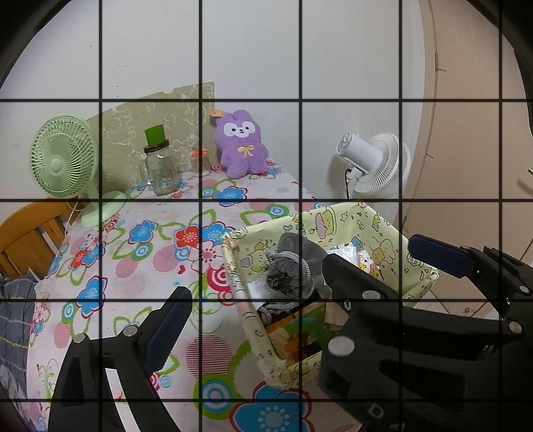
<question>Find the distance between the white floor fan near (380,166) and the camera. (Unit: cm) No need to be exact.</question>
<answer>Approximately 62 centimetres.</answer>
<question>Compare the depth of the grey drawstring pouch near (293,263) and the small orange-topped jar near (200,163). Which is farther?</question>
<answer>Looks like the small orange-topped jar.</answer>
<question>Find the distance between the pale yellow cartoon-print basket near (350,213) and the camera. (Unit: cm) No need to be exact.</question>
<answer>Roughly 26 centimetres.</answer>
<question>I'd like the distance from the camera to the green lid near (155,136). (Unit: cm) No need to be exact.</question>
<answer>That's 41 centimetres.</answer>
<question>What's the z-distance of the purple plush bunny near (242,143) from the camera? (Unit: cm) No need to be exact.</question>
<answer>Roughly 52 centimetres.</answer>
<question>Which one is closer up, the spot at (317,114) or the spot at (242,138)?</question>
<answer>The spot at (242,138) is nearer the lens.</answer>
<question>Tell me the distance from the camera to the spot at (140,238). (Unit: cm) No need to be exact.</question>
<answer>Close to 37 centimetres.</answer>
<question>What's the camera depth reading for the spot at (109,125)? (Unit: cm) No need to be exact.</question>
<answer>Roughly 42 centimetres.</answer>
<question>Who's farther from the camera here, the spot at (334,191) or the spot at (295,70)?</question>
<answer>My answer is the spot at (334,191).</answer>
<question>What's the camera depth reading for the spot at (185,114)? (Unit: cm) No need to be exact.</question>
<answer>The camera is 51 centimetres from the spot at (185,114).</answer>
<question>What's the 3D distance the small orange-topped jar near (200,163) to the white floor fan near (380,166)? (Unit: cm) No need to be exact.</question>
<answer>Best guess: 60 centimetres.</answer>
